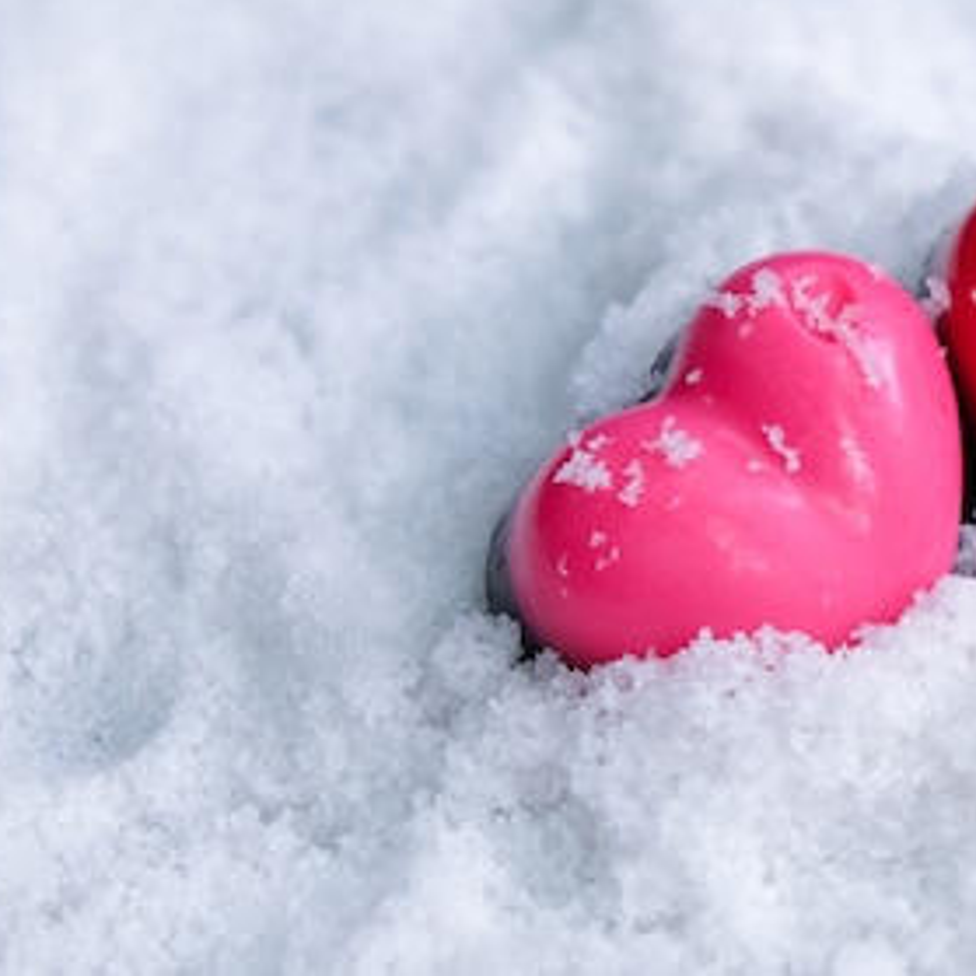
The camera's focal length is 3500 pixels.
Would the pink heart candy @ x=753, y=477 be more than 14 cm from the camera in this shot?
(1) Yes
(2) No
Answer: 1
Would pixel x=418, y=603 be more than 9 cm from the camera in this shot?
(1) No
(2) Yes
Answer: 2
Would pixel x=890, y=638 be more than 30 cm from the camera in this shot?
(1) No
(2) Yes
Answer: 1
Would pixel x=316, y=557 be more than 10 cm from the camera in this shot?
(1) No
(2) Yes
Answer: 2
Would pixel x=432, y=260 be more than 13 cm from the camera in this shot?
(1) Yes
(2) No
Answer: 1
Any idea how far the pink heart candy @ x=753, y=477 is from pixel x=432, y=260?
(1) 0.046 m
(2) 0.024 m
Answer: 1
